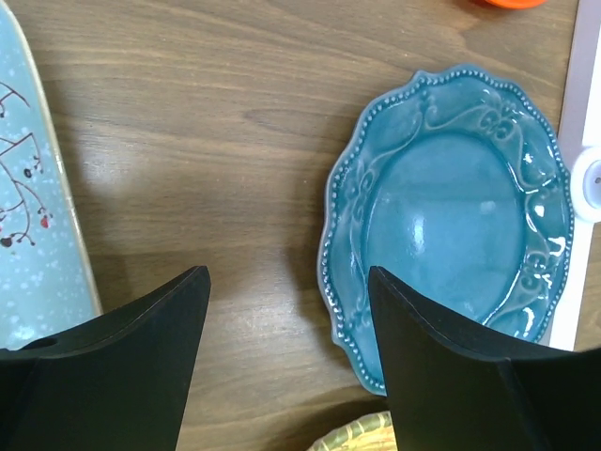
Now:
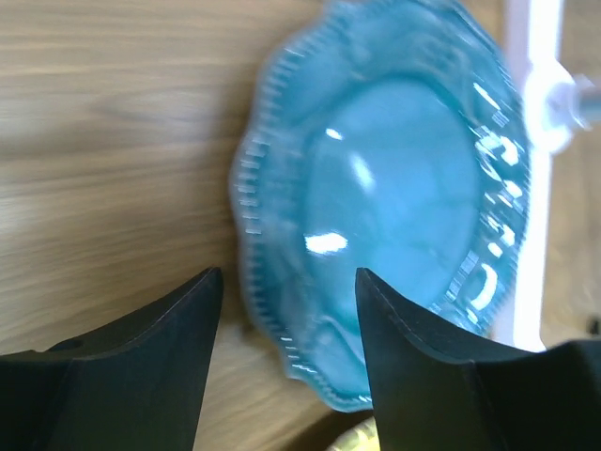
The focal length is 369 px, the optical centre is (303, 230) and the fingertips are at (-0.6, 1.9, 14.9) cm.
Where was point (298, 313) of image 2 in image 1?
[351, 294]
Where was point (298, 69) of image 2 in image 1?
[386, 113]
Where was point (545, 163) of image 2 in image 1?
[588, 232]
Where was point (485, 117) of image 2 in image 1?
[533, 181]
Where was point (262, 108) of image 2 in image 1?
[356, 135]
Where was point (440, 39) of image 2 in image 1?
[499, 112]
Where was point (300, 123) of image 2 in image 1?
[380, 153]
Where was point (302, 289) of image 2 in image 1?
[357, 276]
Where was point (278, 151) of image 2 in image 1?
[359, 169]
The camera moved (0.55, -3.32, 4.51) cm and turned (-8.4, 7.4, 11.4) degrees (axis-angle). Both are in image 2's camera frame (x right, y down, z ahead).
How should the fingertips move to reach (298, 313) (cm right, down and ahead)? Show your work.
Same point in image 1: (351, 294)
Lens distortion: small
Corrected for the turn = (351, 294) rotated by (8.4, -7.4, -11.4) degrees = (309, 233)
Shift in y = 233 - 313 = -80 px
Pixels from centre = 233 - 230 = 3 px
Depth = (focal length * move down - pixels from centre * move ahead) / shift = (369 * (-3.32) - 3 * 4.51) / (-80) = (-1225.08 - 13.53) / (-80) = -1238.61 / (-80) = 15.5 cm
Right of the camera = (x - centre x) * depth / focal length = (298 - 303) * 15.5 / 369 = -0.2 cm
Down from the camera = (y - centre y) * depth / focal length = (313 - 230) * 15.5 / 369 = 3.5 cm
From the fingertips = (right, down, depth) - fingertips = (-0.2, 3.5, 15.5) - (-0.6, 1.9, 14.9) = (0.4, 1.6, 0.6) cm
If I closed now, would that point be between the fingertips? maybe
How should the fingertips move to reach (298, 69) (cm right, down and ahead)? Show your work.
Same point in image 1: (386, 113)
Lens distortion: small
Corrected for the turn = (386, 113) rotated by (8.4, -7.4, -11.4) degrees = (310, 43)
Shift in y = 43 - 69 = -26 px
Pixels from centre = 43 - 230 = -187 px
Depth = (focal length * move down - pixels from centre * move ahead) / shift = (369 * (-3.32) - (-187) * 4.51) / (-26) = (-1225.08 - (-843.37)) / (-26) = -381.71 / (-26) = 14.7 cm
Right of the camera = (x - centre x) * depth / focal length = (298 - 303) * 14.7 / 369 = -0.2 cm
Down from the camera = (y - centre y) * depth / focal length = (69 - 230) * 14.7 / 369 = -6.4 cm
From the fingertips = (right, down, depth) - fingertips = (-0.2, -6.4, 14.7) - (-0.6, 1.9, 14.9) = (0.4, -8.3, -0.2) cm
If I closed now, would that point be between the fingertips? no
